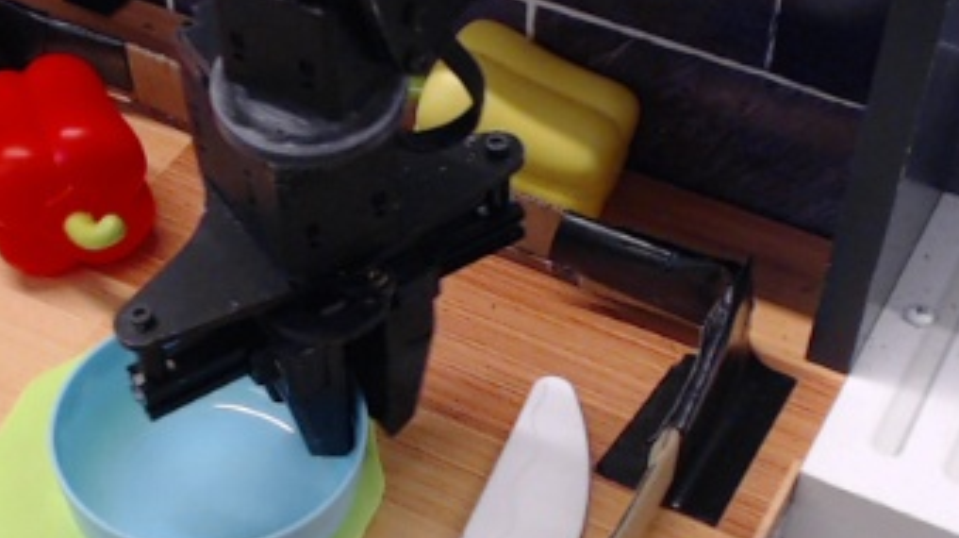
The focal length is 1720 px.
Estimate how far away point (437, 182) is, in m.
0.39
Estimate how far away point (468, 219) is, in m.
0.40
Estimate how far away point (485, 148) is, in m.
0.39
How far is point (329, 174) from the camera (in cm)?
35.1
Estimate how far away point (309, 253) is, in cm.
36.5
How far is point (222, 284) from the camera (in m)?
0.37
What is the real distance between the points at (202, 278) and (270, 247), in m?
0.02
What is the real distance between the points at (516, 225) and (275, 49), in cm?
10.4
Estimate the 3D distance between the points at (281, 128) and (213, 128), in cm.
3.7
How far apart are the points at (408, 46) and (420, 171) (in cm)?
6.6
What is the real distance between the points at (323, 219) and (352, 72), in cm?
4.1
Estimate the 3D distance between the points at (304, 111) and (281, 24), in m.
0.02
